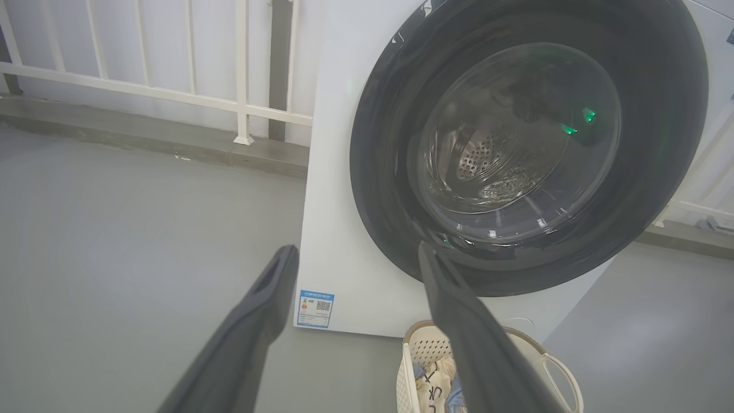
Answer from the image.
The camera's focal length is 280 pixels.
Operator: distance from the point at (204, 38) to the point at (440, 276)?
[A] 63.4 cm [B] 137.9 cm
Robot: B
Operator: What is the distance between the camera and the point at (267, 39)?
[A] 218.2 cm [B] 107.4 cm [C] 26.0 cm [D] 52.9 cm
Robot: B
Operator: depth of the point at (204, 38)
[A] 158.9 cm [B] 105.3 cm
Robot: B
